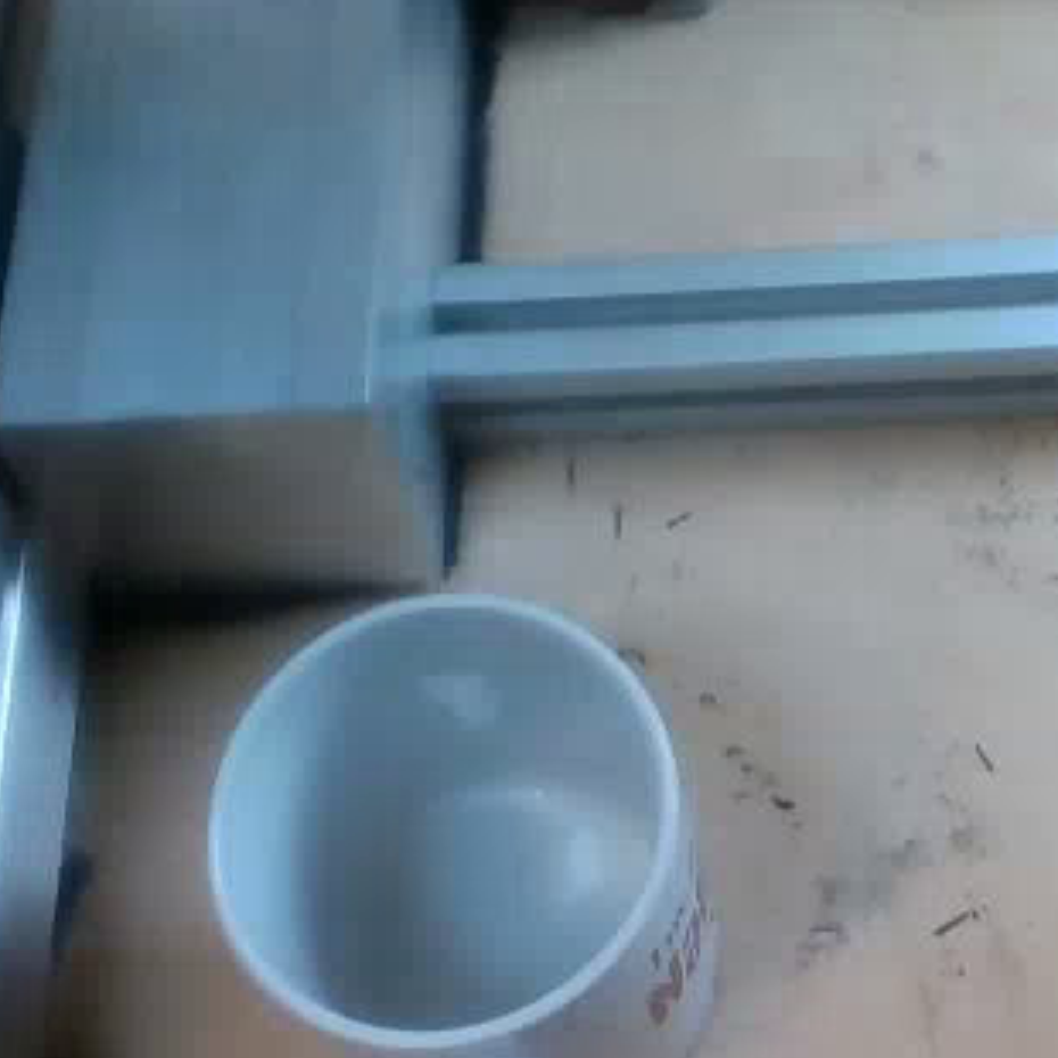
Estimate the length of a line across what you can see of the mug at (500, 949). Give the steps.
Physical span ≈ 6.6 cm
Edges: (355, 1046), (691, 823)
Span in the image = √((691 - 355)² + (1046 - 823)²) = 403 px
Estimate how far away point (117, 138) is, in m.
0.45
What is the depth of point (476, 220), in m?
0.52
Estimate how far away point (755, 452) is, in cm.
49.3
